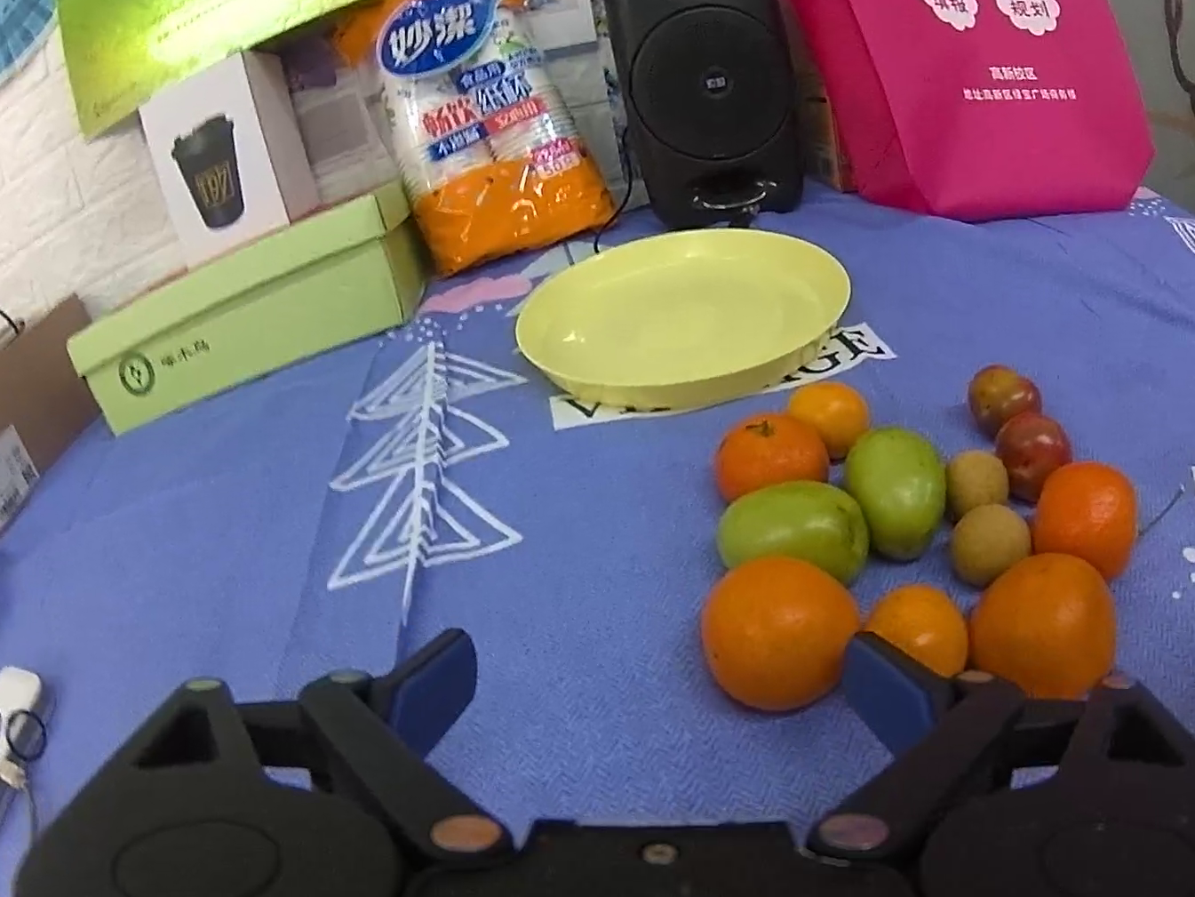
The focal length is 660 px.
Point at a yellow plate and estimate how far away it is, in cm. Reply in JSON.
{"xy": [685, 318], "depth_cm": 36.4}
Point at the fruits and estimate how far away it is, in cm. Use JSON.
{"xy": [918, 532], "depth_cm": 19.9}
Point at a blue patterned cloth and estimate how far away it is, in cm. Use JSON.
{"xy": [596, 568], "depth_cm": 22.9}
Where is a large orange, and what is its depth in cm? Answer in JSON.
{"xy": [776, 632], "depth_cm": 16.2}
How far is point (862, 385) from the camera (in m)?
0.294
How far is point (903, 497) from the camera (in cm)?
20.0
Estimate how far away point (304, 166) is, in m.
0.449
